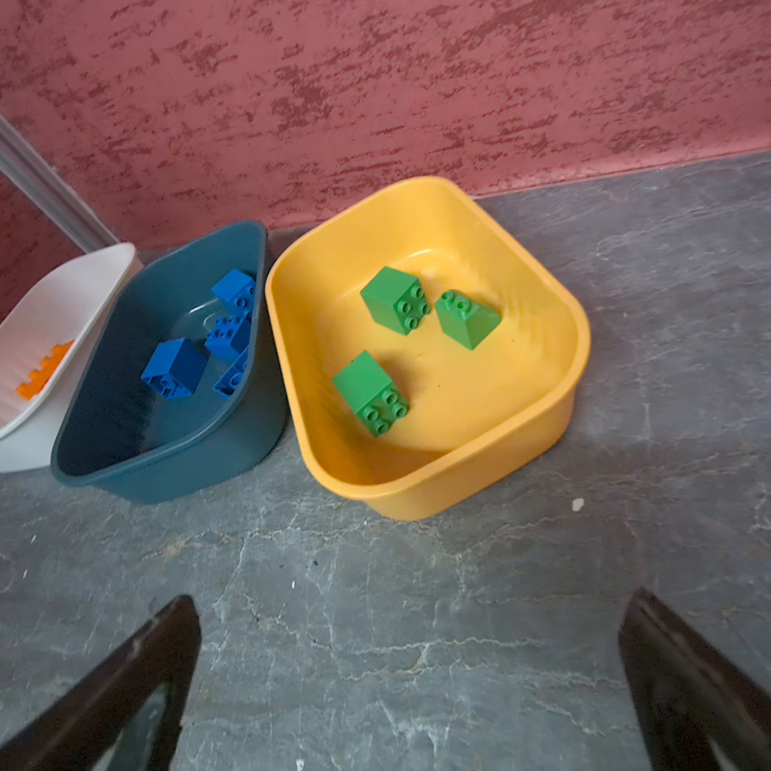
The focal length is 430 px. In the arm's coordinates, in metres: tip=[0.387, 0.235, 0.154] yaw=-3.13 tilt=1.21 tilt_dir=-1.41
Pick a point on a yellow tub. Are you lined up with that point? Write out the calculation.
Yellow tub: pixel (462, 493)
Going straight down, the gripper lands at: (514, 701)
Offset right in the picture ~ -0.009 m
Offset up in the picture ~ 0.086 m
Picture right, in the arm's axes = (cos(yaw), sin(yaw)) = (cos(-3.13), sin(-3.13)) = (-1.000, -0.012)
Picture up, in the arm's axes = (-sin(yaw), cos(yaw)) = (0.012, -1.000)
Move = offset right * picture right + offset up * picture up = -0.009 * (-1.000, -0.012) + 0.086 * (0.012, -1.000) = (0.010, -0.086) m
New position = tip + move = (0.387, 0.235) + (0.010, -0.086) = (0.397, 0.149) m
Distance to move = sqrt(0.010**2 + (-0.086)**2) = 0.087 m
Lined up (within 0.02 m)? 0.087 >= 0.02, so no
